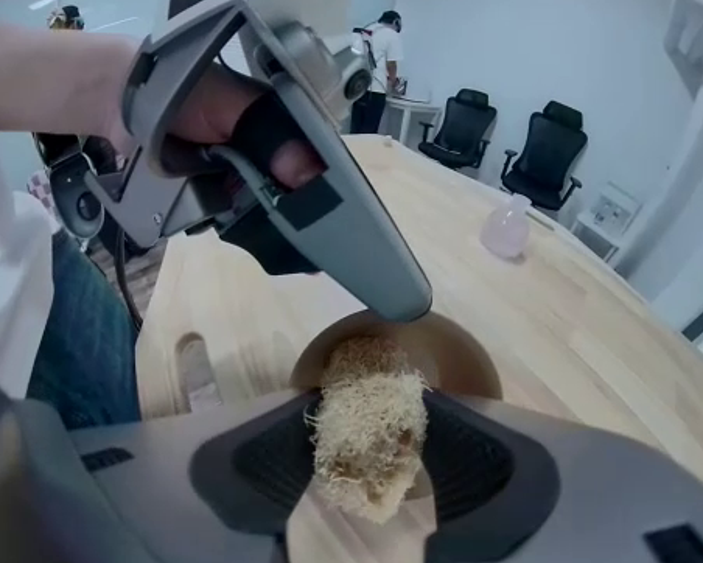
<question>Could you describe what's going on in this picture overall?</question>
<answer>A gripper is holding a rough, fibrous scrubber over a round bowl on a wooden table, while someone's hand works a second grey gripper nearby. A small vase-like object also sits on the table. Office chairs and a person standing at a small table are in the background.</answer>
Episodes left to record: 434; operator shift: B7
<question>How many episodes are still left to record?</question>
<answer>434 episodes</answer>
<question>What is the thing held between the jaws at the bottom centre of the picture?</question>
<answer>A fibrous, loofah-like scrubber</answer>
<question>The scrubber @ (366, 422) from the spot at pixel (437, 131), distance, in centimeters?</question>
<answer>roughly 281.7 centimeters</answer>
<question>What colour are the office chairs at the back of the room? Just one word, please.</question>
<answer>Black</answer>
